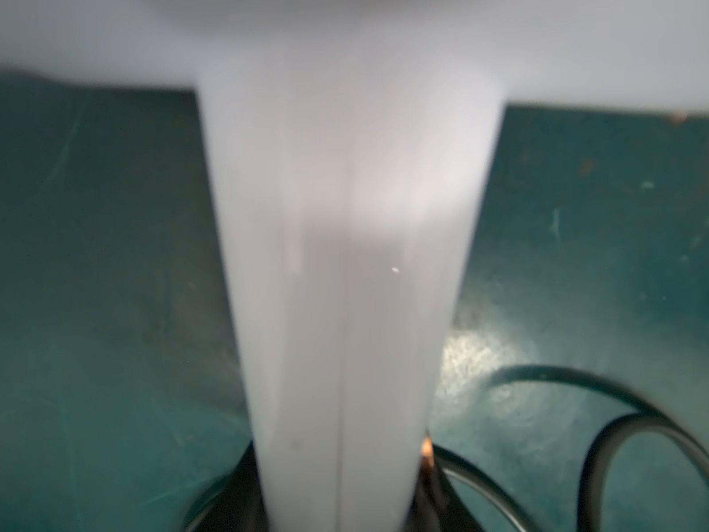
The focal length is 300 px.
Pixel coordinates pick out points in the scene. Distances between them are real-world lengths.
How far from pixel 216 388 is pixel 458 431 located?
0.08 meters

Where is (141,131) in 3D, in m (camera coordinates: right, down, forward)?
(-0.050, -0.030, 0.066)

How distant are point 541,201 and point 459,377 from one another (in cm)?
5.3

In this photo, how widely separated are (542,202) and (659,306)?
0.165ft

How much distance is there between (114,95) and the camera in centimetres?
6.3

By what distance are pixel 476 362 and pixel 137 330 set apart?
0.337 ft

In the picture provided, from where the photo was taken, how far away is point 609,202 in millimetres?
80

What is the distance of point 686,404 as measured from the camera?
0.355ft

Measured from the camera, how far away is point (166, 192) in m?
0.07

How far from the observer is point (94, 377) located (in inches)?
3.54

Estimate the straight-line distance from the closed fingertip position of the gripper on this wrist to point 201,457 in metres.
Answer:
0.05

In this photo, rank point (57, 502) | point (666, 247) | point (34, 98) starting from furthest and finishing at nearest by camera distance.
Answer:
1. point (57, 502)
2. point (666, 247)
3. point (34, 98)

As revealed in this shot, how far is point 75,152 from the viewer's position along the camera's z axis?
0.07 meters

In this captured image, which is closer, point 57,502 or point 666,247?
point 666,247

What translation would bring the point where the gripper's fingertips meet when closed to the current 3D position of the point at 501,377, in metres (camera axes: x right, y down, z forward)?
(0.052, -0.015, 0.002)

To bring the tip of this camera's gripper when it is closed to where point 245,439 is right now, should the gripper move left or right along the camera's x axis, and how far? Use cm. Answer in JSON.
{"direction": "left", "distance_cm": 3.2}

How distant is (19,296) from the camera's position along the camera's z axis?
79 mm

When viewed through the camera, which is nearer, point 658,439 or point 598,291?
point 598,291

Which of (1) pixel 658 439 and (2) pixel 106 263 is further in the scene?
(1) pixel 658 439

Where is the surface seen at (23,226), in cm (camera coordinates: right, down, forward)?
(-8.7, -1.0, 7.2)

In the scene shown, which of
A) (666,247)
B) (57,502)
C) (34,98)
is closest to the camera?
(34,98)

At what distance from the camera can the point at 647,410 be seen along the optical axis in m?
0.11

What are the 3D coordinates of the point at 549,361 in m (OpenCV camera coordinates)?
(0.060, 0.028, 0.098)

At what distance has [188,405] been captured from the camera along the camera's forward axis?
96 mm

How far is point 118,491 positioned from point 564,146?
17.8 cm

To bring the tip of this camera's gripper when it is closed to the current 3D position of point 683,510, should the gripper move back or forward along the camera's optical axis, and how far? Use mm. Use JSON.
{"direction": "forward", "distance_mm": 32}
